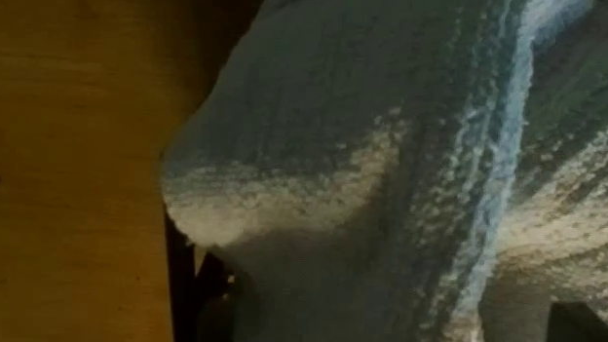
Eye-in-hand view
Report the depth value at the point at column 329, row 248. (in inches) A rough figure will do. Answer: Roughly 7 inches.
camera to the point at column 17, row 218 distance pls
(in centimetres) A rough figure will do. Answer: Roughly 35 centimetres from the viewpoint.
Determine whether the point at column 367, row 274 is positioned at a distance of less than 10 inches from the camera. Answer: yep
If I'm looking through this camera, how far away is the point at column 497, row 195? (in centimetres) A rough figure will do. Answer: I'd say 17 centimetres.
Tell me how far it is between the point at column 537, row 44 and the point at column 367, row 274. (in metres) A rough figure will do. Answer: Around 0.07 metres, point to point.
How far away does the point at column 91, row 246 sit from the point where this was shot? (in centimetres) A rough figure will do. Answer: I'd estimate 35 centimetres.
